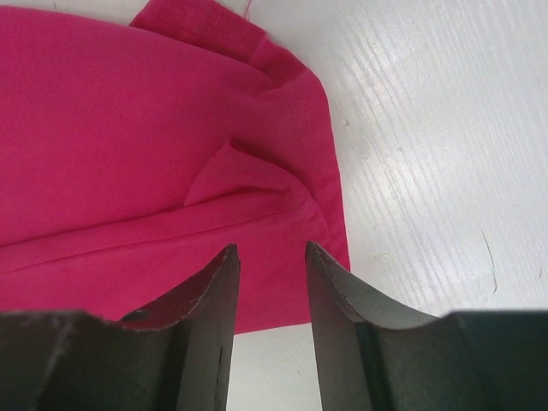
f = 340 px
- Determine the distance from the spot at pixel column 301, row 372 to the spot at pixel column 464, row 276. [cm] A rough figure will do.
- 15cm
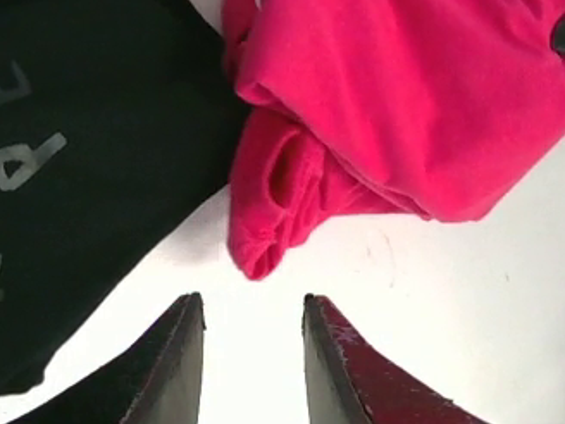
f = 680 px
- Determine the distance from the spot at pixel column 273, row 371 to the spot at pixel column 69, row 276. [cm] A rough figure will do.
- 15cm
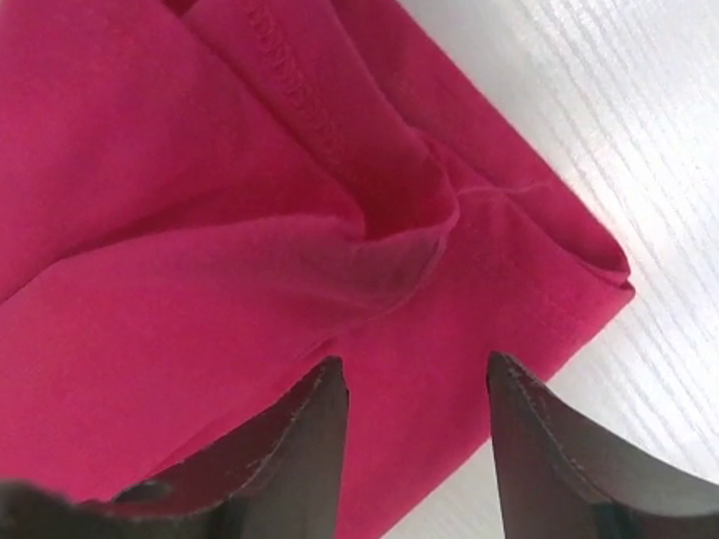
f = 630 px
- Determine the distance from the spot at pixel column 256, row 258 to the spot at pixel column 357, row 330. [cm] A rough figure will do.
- 4cm
